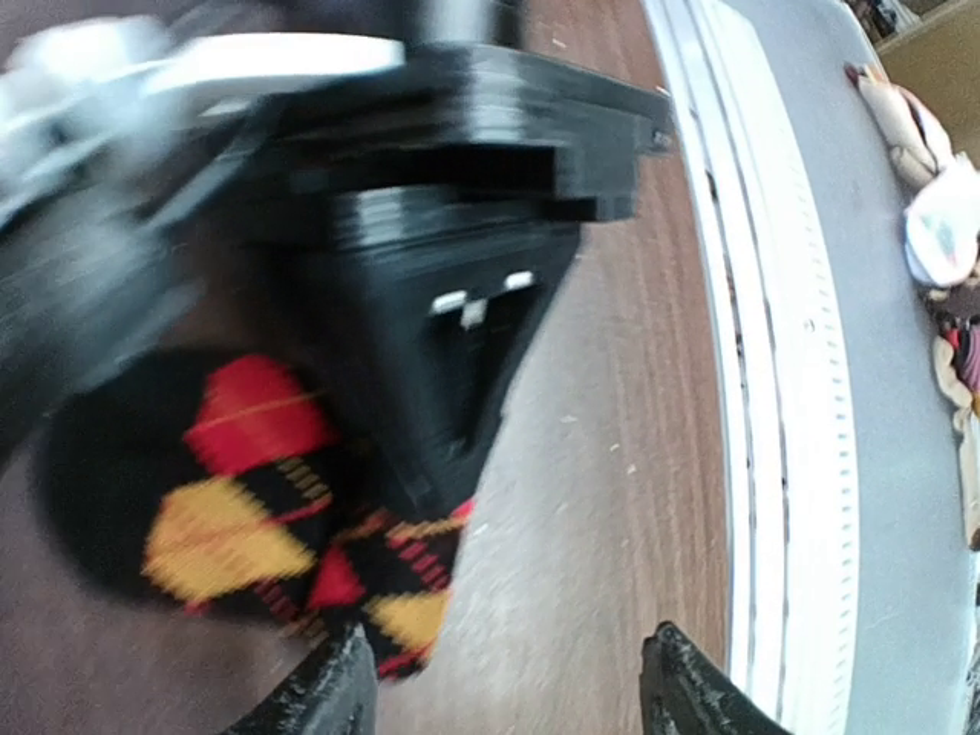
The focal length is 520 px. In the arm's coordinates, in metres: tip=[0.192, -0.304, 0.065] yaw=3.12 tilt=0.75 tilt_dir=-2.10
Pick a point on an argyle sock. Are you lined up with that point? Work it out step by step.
Argyle sock: pixel (202, 483)
Where the gripper would land if lowered vertically: (445, 609)
Gap right in the image ≈ -0.067 m
Gap up in the image ≈ 0.032 m
Image right, in the arm's axes = (cos(yaw), sin(yaw)) = (cos(3.12), sin(3.12)) = (-1.000, 0.022)
Image up, in the arm's axes = (-sin(yaw), cos(yaw)) = (-0.022, -1.000)
Move = gap right × image right + gap up × image up = -0.067 × (-1.000, 0.022) + 0.032 × (-0.022, -1.000) = (0.066, -0.033) m
New position = tip + move = (0.192, -0.304) + (0.066, -0.033) = (0.258, -0.337) m
Length of the move = √(0.066² + (-0.033)²) = 0.074 m
Lined up (within 0.02 m)? 0.074 ≥ 0.02, so no
